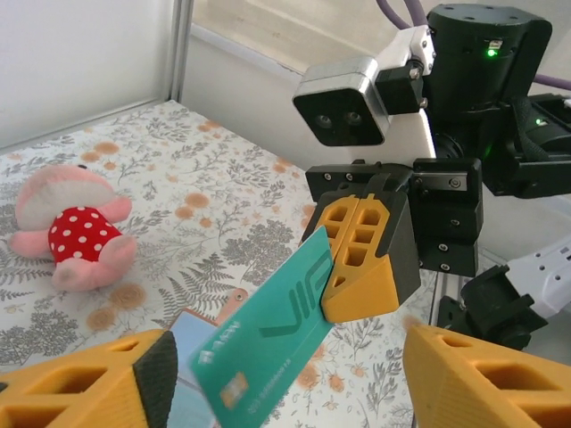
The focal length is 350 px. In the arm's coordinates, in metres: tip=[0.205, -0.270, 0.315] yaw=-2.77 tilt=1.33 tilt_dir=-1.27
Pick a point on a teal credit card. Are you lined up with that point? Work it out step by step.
Teal credit card: at (246, 366)
Where the gripper would land if it went straight down: (250, 415)
Error right in the picture ≈ -0.005 m
Error up in the picture ≈ 0.013 m
Picture right, in the arm's axes = (cos(yaw), sin(yaw)) = (cos(-2.77), sin(-2.77)) = (-0.932, -0.363)
Picture up, in the arm's axes = (-sin(yaw), cos(yaw)) = (0.363, -0.932)
Move = error right × picture right + error up × picture up = -0.005 × (-0.932, -0.363) + 0.013 × (0.363, -0.932) = (0.009, -0.010) m
Target = tip + move = (0.205, -0.270) + (0.009, -0.010) = (0.214, -0.280) m
Length of the move = √(0.009² + (-0.010)²) = 0.013 m
Lined up (within 0.02 m)? 0.013 < 0.02, so yes
